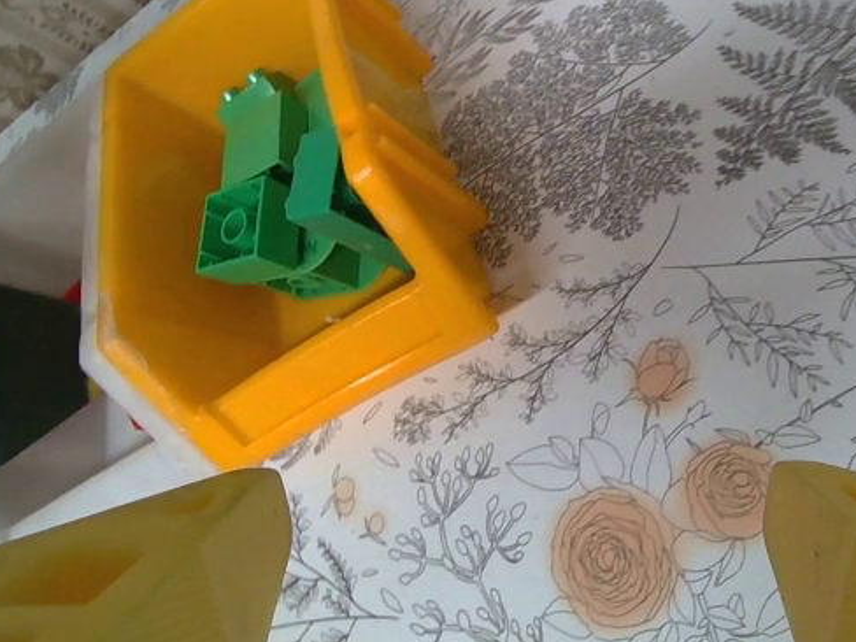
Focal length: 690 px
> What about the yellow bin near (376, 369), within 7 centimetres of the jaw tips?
No
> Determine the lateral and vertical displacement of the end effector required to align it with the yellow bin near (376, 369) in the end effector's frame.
Left by 4.8 centimetres and down by 6.5 centimetres
